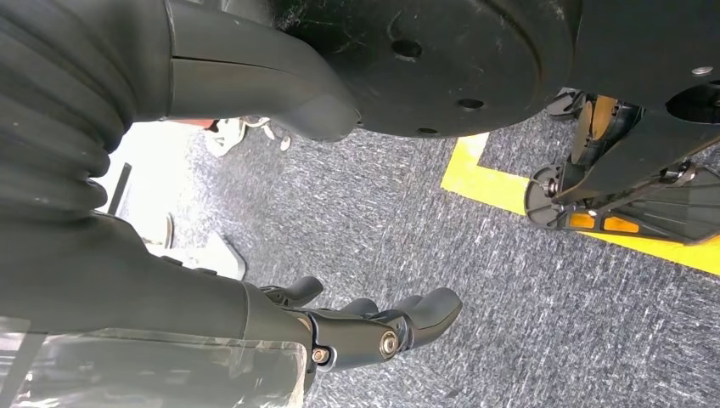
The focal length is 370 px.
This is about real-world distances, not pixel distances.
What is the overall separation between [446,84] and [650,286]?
563 mm

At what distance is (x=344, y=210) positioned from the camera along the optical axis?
101.0 centimetres

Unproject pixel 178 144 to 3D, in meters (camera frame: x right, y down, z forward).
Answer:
(-0.996, -0.353, 2.013)

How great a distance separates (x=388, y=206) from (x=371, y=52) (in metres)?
0.797

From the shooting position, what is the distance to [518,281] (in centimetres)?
63.2

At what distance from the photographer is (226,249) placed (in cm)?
144.9

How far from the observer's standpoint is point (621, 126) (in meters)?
0.266

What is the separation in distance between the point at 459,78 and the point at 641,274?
56.5 centimetres

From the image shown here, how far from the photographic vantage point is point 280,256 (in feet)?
3.853

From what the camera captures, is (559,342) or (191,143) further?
(191,143)

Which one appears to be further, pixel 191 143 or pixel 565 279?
pixel 191 143

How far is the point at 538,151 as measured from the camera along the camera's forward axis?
0.661 meters

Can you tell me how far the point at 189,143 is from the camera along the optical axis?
1.926 metres

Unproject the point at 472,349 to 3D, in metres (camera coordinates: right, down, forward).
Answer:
(0.207, 0.256, 0.662)

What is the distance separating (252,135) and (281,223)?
506 millimetres

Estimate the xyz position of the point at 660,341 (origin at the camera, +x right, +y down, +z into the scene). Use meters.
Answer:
(0.403, 0.177, 0.483)

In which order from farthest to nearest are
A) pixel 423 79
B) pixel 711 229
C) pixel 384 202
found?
pixel 384 202 > pixel 711 229 > pixel 423 79

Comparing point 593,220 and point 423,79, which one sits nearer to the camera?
point 423,79

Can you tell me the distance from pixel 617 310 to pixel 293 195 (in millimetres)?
917

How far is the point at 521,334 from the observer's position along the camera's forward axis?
607 mm

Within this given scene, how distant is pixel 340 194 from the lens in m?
1.038

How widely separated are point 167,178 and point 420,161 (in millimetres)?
1651

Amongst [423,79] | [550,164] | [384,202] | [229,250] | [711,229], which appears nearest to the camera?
[423,79]
